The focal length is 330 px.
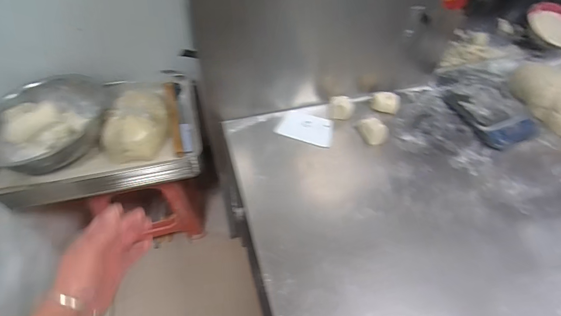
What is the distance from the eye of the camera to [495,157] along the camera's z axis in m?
0.788

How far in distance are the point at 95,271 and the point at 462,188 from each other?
0.698m

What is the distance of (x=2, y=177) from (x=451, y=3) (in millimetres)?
1207

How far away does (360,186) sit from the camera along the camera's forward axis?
725mm

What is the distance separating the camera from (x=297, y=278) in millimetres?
591

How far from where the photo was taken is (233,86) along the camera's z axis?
797 millimetres

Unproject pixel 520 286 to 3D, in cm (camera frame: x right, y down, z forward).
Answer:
(44.0, 23.5, 61.0)

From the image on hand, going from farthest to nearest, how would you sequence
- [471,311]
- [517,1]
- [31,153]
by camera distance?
[517,1]
[31,153]
[471,311]

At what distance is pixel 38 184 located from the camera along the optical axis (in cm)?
95.5

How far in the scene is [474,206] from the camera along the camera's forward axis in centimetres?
68.8

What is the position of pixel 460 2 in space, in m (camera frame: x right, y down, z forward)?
(0.381, -0.327, 0.702)

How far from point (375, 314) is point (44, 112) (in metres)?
0.731

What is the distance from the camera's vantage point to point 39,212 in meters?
1.002

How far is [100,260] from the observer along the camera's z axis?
0.363 meters

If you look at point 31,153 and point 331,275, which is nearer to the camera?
point 331,275

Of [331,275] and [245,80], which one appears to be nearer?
[331,275]

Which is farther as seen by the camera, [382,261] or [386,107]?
[386,107]

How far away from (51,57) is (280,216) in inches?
37.62

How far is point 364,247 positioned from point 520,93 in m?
0.687

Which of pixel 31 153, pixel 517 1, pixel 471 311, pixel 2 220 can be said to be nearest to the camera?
pixel 471 311

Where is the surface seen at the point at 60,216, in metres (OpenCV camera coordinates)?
(-0.699, 0.185, 1.056)

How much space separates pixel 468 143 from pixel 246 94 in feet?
1.810

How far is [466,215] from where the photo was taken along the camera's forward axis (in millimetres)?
674
